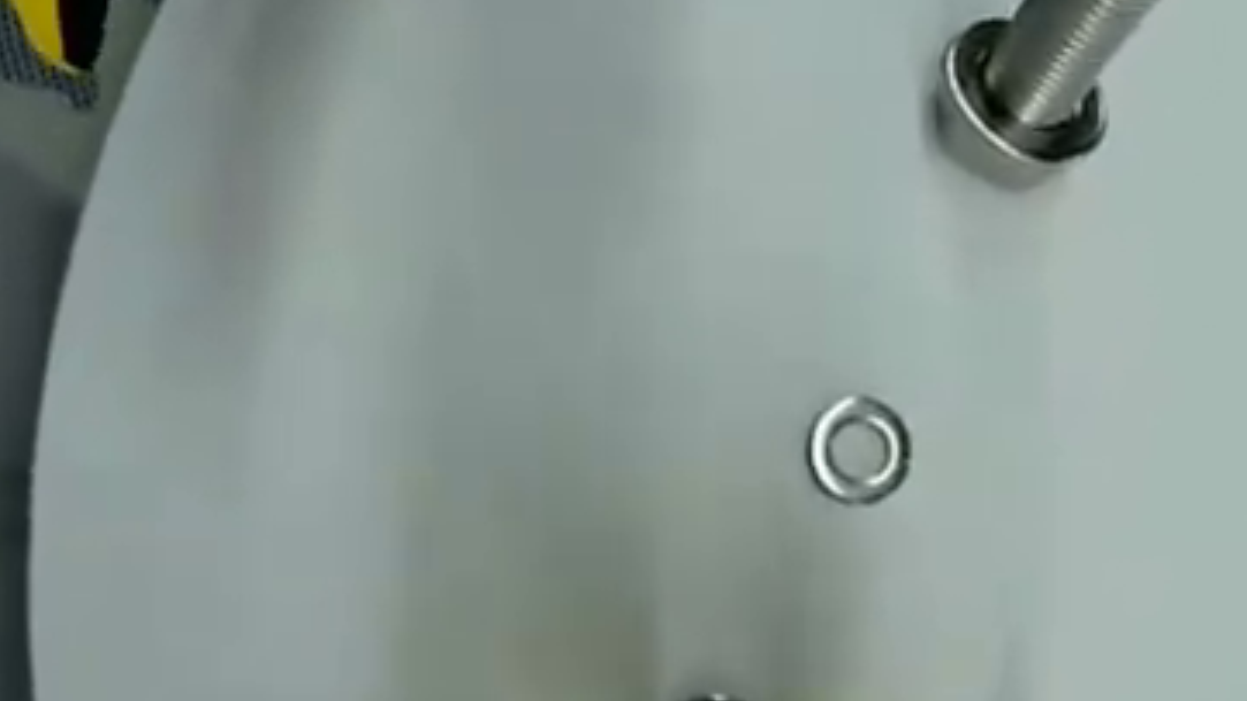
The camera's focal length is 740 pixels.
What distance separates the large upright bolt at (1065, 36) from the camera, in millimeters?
Approximately 99 millimeters
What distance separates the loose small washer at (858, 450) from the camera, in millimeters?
Approximately 131 millimeters
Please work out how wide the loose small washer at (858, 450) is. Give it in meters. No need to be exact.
Approximately 0.02 meters
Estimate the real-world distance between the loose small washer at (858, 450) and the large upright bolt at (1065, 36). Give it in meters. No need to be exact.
Approximately 0.08 meters
